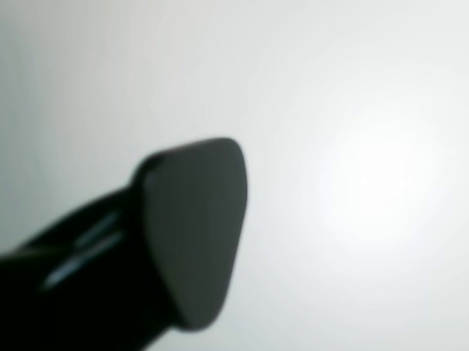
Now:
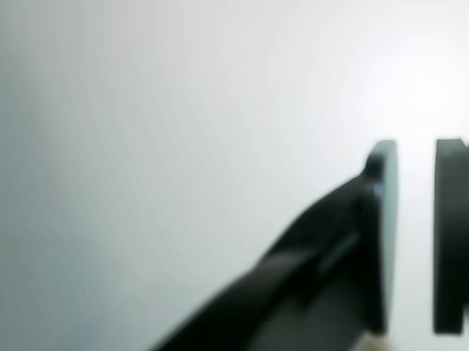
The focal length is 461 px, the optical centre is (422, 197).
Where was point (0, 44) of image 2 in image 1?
[26, 145]
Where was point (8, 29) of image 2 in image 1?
[37, 131]
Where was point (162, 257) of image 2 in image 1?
out of view
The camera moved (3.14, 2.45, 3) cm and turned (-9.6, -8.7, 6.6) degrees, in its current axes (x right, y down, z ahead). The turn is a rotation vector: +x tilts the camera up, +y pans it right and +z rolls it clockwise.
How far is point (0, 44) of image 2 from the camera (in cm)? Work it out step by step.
Match in image 1: (26, 145)
Lens distortion: too large to triangulate
Depth ≈ 19.2 cm
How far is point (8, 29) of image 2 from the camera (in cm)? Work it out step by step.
Match in image 1: (37, 131)
Lens distortion: too large to triangulate
Depth ≈ 19.5 cm
